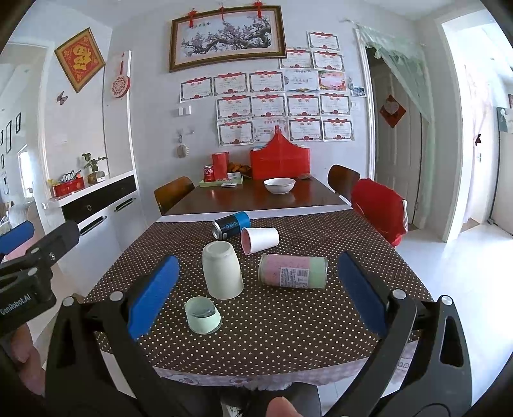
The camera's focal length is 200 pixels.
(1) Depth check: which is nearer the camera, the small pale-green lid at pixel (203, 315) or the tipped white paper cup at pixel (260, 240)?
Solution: the small pale-green lid
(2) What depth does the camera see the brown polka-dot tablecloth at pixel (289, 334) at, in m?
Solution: 0.275 m
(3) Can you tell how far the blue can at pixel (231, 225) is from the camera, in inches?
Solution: 23.7 in
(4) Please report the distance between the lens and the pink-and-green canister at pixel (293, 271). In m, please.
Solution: 0.359 m
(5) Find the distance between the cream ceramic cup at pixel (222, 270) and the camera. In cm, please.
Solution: 34.9 cm
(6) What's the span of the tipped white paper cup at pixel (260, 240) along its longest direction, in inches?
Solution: 4.2 in
